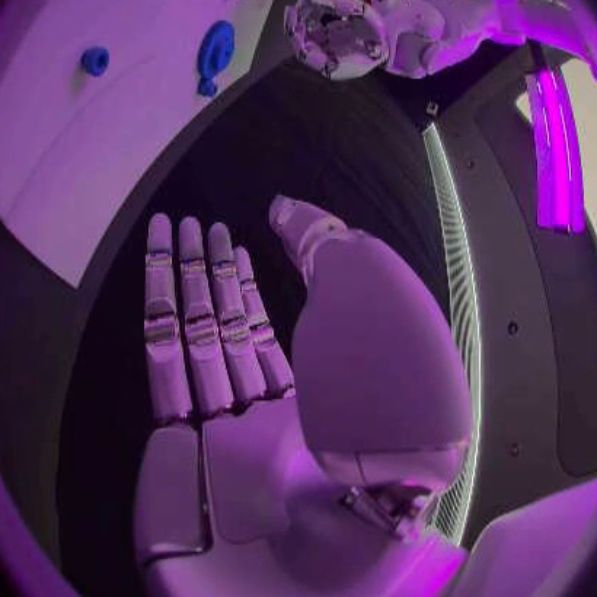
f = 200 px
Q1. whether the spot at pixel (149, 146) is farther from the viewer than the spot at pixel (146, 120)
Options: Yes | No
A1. Yes

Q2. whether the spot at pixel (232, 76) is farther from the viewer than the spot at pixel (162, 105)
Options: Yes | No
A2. Yes

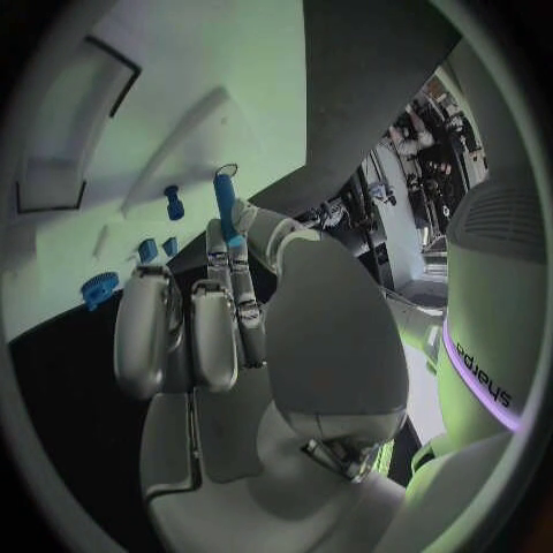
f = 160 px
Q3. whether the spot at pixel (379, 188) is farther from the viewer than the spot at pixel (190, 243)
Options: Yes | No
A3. Yes

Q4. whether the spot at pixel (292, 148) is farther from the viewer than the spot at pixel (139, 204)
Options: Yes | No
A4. Yes

